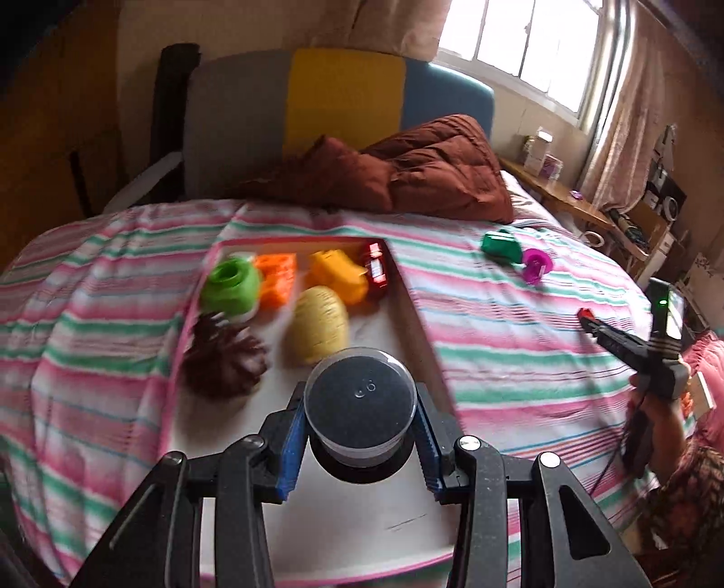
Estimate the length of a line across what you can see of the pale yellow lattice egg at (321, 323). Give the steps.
True span ≈ 4.6 cm
Endpoints: (290, 329), (348, 318)
Apparent span = √((348 − 290)² + (329 − 318)²) = 59 px
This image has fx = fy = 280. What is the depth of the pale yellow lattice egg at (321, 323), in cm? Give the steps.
Distance = focal length × true span ÷ apparent span = 280 × 4.6 ÷ 59 = 21.8 cm
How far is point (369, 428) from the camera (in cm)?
8.6
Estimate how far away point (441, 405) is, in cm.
18.4
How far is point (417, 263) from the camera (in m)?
0.340
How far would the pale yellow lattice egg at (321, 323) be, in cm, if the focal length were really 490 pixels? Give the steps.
Distance = focal length × true span ÷ apparent span = 490 × 4.6 ÷ 59 = 38.2 cm
